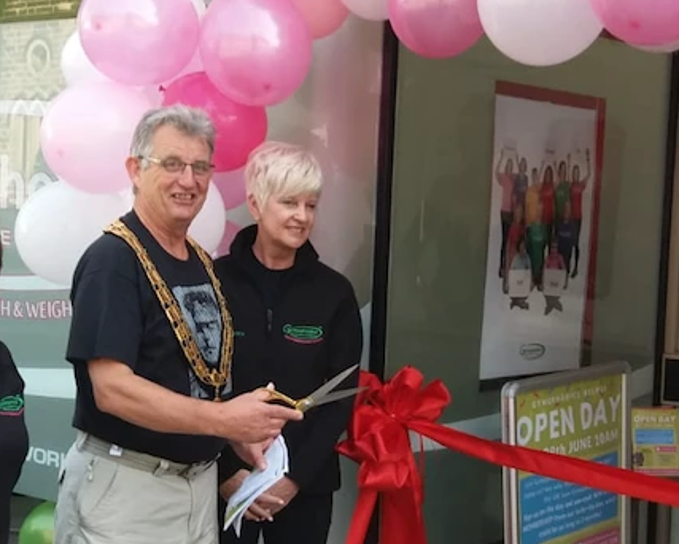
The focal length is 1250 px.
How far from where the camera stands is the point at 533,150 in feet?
13.6

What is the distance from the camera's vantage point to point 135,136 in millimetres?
2859

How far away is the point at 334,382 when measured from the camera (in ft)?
9.60

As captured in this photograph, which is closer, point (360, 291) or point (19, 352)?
point (360, 291)

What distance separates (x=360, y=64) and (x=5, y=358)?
1462mm

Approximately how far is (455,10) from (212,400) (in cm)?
104

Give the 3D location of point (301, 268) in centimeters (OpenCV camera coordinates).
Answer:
(-10, -1, 324)

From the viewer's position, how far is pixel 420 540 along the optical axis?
3.50 meters

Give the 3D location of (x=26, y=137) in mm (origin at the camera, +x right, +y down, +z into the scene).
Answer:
(-1170, -501, 4679)

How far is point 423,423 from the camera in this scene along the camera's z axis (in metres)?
3.42

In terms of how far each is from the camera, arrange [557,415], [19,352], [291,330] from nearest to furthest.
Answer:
1. [291,330]
2. [557,415]
3. [19,352]

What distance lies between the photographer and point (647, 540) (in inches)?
193

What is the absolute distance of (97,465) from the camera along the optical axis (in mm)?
2837

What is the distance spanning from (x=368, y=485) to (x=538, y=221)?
128 centimetres

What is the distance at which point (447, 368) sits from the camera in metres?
3.92

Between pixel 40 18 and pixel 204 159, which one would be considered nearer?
pixel 204 159

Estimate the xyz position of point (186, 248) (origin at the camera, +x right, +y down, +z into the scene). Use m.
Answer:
(-0.36, -0.05, 2.98)

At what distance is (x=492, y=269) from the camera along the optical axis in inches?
159

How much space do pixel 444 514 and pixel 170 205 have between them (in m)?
1.63

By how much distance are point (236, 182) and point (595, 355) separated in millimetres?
1709

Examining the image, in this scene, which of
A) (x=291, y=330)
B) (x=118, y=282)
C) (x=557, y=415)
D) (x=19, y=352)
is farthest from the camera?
(x=19, y=352)

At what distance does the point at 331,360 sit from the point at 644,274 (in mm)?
1947
